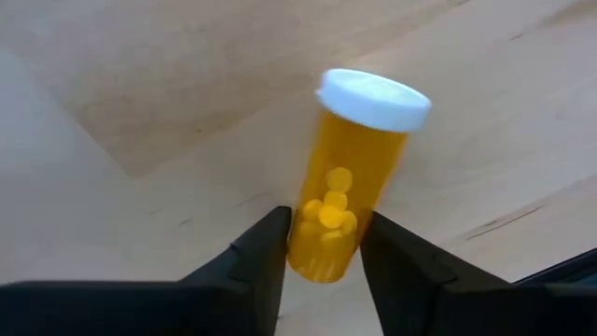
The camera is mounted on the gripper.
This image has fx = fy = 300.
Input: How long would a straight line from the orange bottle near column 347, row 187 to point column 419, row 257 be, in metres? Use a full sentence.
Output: The straight-line distance between the orange bottle near column 347, row 187 and point column 419, row 257 is 0.029 m.
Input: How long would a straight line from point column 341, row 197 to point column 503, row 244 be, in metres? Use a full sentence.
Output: The straight-line distance between point column 341, row 197 and point column 503, row 244 is 0.095 m.
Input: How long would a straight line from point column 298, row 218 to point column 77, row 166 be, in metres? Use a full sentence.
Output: The straight-line distance between point column 298, row 218 and point column 77, row 166 is 0.069 m.
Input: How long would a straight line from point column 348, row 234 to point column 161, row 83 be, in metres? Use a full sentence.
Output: The straight-line distance between point column 348, row 234 and point column 161, row 83 is 0.069 m.
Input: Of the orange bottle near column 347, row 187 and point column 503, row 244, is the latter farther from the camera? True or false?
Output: true
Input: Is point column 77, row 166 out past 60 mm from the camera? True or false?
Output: true
